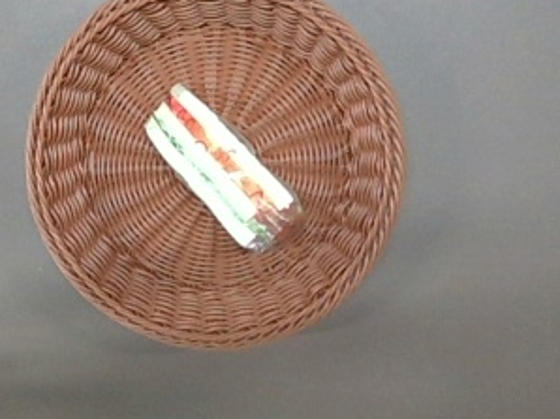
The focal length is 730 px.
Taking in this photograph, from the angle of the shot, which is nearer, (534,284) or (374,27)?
(374,27)

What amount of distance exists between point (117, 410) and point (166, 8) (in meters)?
0.353

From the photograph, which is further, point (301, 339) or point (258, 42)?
point (301, 339)

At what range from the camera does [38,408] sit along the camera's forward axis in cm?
64.2

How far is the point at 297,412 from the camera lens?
2.155 ft

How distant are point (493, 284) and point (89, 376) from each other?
36.6cm

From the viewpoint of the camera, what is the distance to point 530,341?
658 millimetres

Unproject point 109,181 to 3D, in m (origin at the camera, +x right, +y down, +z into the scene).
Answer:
(-0.143, -0.023, 0.603)

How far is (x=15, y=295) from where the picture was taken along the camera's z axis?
62.4 centimetres

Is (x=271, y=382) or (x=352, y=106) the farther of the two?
(x=271, y=382)

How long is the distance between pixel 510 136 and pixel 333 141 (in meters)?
0.150

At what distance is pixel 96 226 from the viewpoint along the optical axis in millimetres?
601

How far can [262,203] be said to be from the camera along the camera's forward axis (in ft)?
1.653

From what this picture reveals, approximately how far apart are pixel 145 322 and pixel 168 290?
3.9 cm

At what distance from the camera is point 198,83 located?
59.4 cm

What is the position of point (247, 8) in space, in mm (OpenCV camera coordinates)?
(-26, -155, 565)

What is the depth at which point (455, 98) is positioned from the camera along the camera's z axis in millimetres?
619
